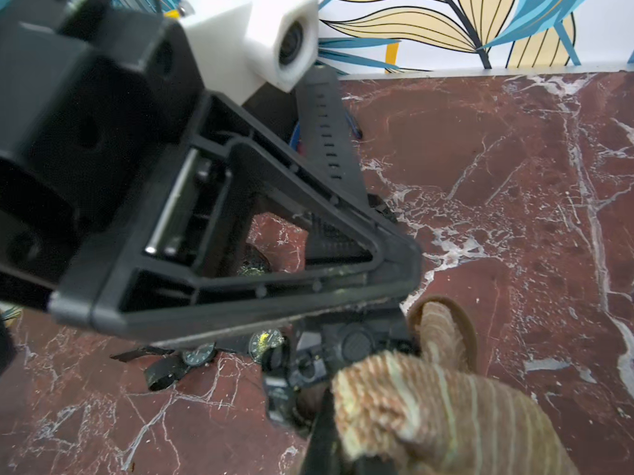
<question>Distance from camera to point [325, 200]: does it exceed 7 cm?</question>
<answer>yes</answer>
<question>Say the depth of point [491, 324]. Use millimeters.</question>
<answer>approx. 282 mm</answer>
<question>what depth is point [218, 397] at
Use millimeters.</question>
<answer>approx. 363 mm</answer>
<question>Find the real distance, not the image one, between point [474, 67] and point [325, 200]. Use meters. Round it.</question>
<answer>approx. 0.49 m</answer>
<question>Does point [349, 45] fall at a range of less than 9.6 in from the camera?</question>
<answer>no</answer>
